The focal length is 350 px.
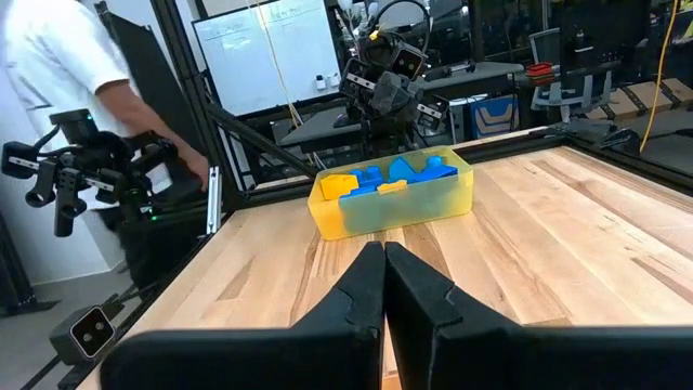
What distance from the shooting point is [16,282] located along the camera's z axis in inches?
100.00

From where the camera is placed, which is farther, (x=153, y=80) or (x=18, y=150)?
(x=153, y=80)

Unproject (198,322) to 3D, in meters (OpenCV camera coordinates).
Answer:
(-0.188, 0.153, 0.425)

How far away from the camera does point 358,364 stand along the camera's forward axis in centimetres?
3.6

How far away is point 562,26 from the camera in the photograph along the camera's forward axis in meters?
2.043

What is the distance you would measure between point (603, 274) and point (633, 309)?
52 mm

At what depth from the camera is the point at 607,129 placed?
2.158ft

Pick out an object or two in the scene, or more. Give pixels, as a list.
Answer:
- white shirt (65,65)

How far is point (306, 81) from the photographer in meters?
3.778

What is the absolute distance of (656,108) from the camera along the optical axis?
11.832 ft

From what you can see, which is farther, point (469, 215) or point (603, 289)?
point (469, 215)

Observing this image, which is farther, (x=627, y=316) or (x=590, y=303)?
(x=590, y=303)

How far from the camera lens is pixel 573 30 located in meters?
2.055

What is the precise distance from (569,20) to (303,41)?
2.468 metres

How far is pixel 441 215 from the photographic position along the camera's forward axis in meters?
0.537

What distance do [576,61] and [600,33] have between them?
18.0 cm

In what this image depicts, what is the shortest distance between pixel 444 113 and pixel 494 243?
26.5 cm

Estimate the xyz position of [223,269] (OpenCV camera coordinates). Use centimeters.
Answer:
(-20.1, 11.3, 54.4)
